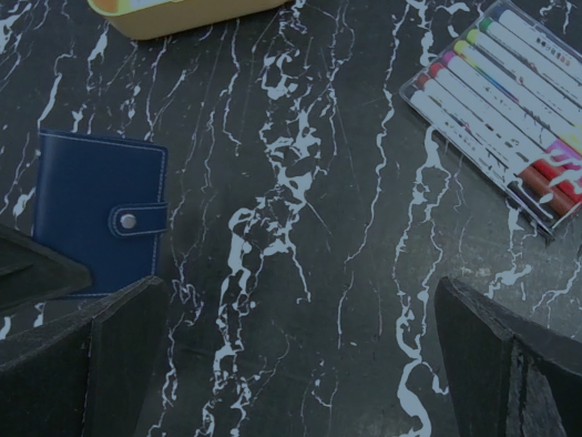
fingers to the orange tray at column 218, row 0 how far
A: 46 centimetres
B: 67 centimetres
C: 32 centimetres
C
